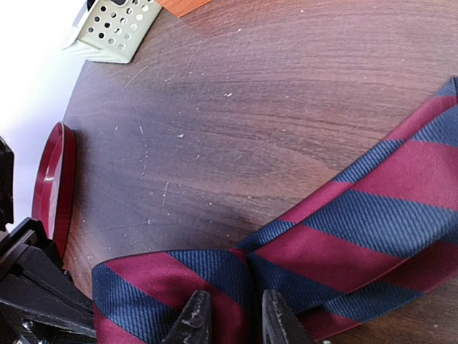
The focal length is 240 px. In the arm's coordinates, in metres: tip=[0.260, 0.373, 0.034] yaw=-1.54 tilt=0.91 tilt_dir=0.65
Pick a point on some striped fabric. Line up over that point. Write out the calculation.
Striped fabric: at (369, 243)
Spot straight below the gripper: (236, 301)
Offset right in the picture ≈ 0.053 m
Offset up in the picture ≈ 0.021 m
Picture right, in the arm's axes = (cos(yaw), sin(yaw)) = (cos(-1.54), sin(-1.54)) = (0.031, -1.000)
Picture up, in the arm's axes = (-sin(yaw), cos(yaw)) = (1.000, 0.031)
Move = offset right × picture right + offset up × picture up = 0.053 × (0.031, -1.000) + 0.021 × (1.000, 0.031) = (0.023, -0.052) m
Goal = tip + move = (0.260, 0.373) + (0.023, -0.052) = (0.283, 0.321) m
Length of the move = √(0.023² + (-0.052)²) = 0.057 m
Already lined up (within 0.02 m)? 0.057 ≥ 0.02, so no
